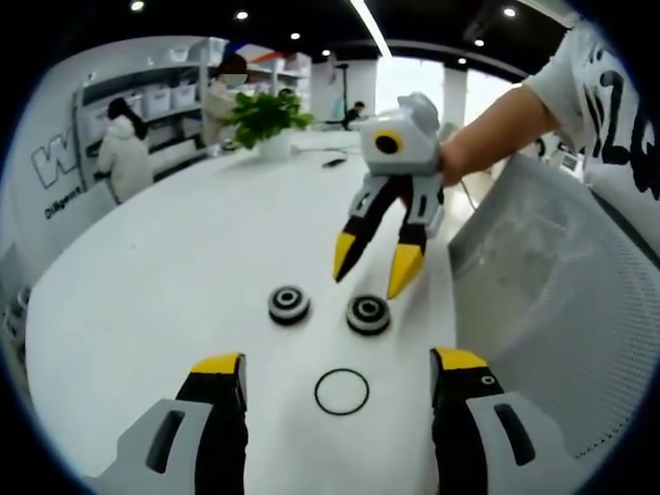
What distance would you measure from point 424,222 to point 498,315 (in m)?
0.159

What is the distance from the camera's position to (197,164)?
3.157 feet

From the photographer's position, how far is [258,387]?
152 millimetres

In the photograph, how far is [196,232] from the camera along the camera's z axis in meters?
0.358

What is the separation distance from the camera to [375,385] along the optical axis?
15.7 cm

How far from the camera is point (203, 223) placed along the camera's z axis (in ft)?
1.267

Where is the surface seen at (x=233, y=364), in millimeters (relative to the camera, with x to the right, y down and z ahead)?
(-48, 53, 86)

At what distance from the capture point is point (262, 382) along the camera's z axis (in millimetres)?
157

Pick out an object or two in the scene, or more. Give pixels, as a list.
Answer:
- ring (317,392)

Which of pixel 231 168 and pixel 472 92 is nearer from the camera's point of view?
pixel 231 168

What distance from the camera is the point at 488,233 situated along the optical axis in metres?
0.260

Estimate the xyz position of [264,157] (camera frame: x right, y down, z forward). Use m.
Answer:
(-0.283, -0.383, 0.784)

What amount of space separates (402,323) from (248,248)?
0.790 ft

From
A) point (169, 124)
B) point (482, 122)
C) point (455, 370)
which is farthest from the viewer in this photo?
point (169, 124)

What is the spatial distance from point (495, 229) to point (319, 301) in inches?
10.14

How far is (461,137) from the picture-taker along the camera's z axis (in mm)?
238

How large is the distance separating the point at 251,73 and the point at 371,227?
11.790 feet

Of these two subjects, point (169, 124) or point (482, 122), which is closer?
point (482, 122)
